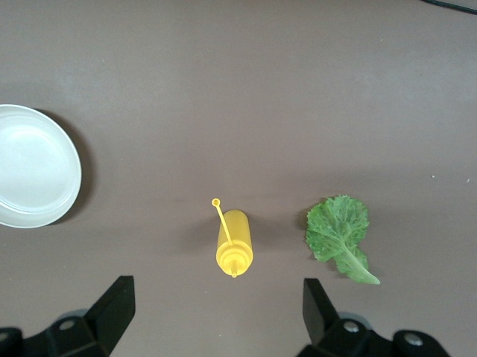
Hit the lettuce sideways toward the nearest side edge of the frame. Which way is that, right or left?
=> right
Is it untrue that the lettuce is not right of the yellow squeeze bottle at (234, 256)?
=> yes
